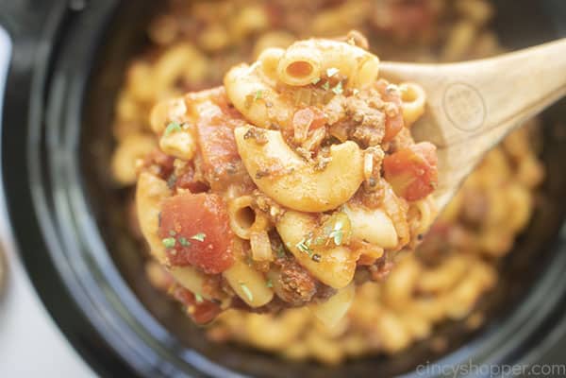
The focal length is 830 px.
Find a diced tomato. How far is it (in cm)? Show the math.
Location: (216, 135)
Opposite edges: (210, 90), (224, 187)
Size in pixels = sqrt((224 - 210)^2 + (187 - 90)^2) = 98 px
Physical size: about 2.3 cm
Distance from the camera = focal length * physical size / size in pixels = 830 * 2.3 / 98 = 19.5 cm
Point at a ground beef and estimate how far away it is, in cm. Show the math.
Location: (366, 120)
Opposite edges: (360, 96), (371, 146)
Size in pixels = sqrt((371 - 360)^2 + (146 - 96)^2) = 51 px
Physical size: about 1.2 cm
Distance from the camera = focal length * physical size / size in pixels = 830 * 1.2 / 51 = 19.5 cm
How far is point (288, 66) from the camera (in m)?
0.195
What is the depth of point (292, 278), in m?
0.193
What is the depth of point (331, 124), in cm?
19.7
